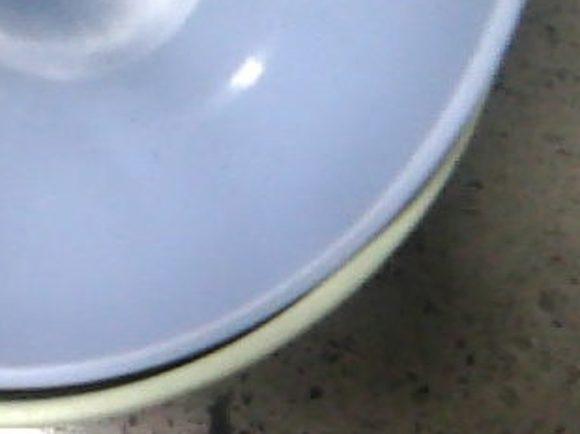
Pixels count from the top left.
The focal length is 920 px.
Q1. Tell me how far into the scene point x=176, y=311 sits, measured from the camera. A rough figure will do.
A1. 12 centimetres.

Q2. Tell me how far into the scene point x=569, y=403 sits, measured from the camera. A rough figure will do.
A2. 17 centimetres.

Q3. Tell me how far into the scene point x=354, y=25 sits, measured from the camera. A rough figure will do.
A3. 14 centimetres.

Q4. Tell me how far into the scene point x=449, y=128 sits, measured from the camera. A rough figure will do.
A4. 11 centimetres.

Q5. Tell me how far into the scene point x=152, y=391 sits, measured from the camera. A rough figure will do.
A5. 11 centimetres.

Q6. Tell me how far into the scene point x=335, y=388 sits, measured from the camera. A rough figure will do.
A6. 17 centimetres.

